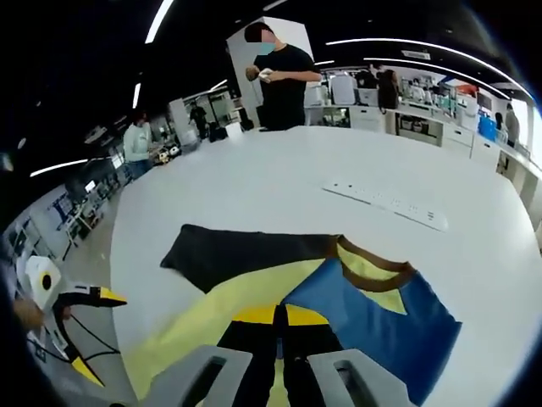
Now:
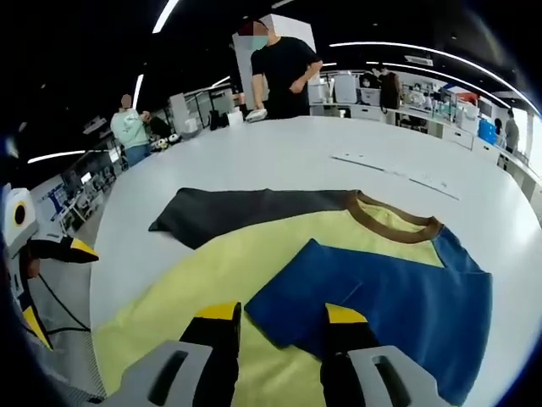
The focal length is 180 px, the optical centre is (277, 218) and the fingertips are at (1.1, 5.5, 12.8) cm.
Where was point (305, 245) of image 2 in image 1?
[287, 296]
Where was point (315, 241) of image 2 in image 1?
[296, 291]
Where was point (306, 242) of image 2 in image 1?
[289, 292]
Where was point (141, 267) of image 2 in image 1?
[159, 302]
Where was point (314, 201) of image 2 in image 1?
[299, 247]
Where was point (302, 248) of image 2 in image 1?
[284, 299]
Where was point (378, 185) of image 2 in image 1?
[364, 221]
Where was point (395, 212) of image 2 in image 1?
[371, 260]
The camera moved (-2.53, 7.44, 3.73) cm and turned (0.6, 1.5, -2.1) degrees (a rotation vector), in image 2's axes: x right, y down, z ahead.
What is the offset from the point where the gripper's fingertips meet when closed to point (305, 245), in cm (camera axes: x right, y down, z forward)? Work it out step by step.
Same point in image 1: (287, 296)
Lens distortion: too large to triangulate
Depth ≈ 18.2 cm
Right of the camera = (x - centre x) * depth / focal length = (305 - 277) * 18.2 / 180 = 2.8 cm
Down from the camera = (y - centre y) * depth / focal length = (245 - 218) * 18.2 / 180 = 2.7 cm
From the fingertips = (right, down, depth) - fingertips = (2.8, 2.7, 18.2) - (1.1, 5.5, 12.8) = (1.7, -2.8, 5.4) cm
Would closing now pinch that exact spot? no
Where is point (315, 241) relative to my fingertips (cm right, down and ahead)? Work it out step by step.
Same point in image 1: (296, 291)
Lens distortion: too large to triangulate
Depth ≈ 18.4 cm
Right of the camera = (x - centre x) * depth / focal length = (315 - 277) * 18.4 / 180 = 3.9 cm
Down from the camera = (y - centre y) * depth / focal length = (241 - 218) * 18.4 / 180 = 2.4 cm
From the fingertips = (right, down, depth) - fingertips = (3.9, 2.4, 18.4) - (1.1, 5.5, 12.8) = (2.8, -3.1, 5.6) cm
Would closing now pinch that exact spot? no
